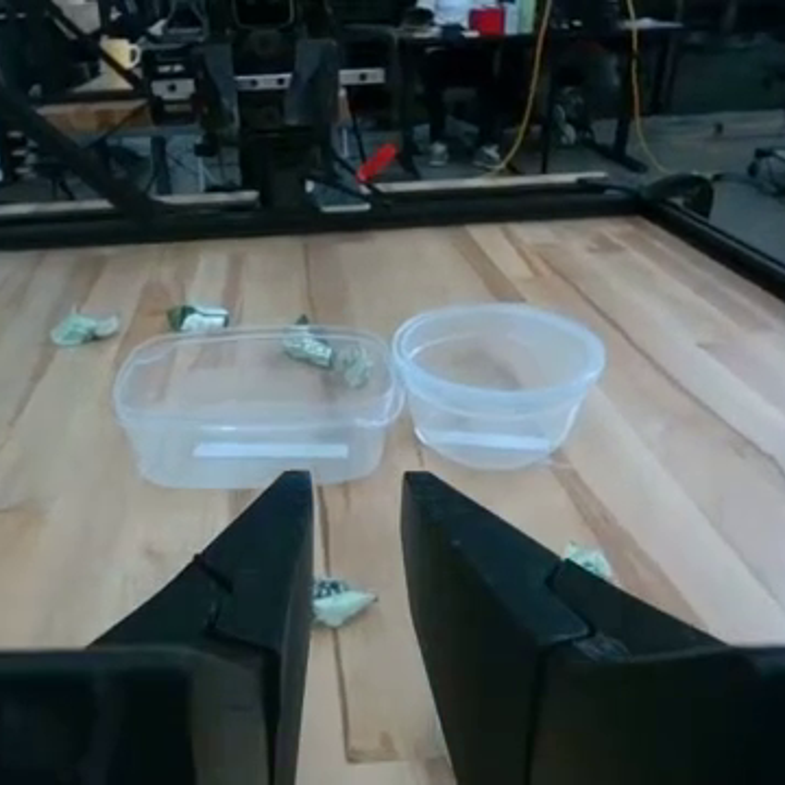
the white strip at (212, 448) lateral position vs fingertips (inches): 2 to the left
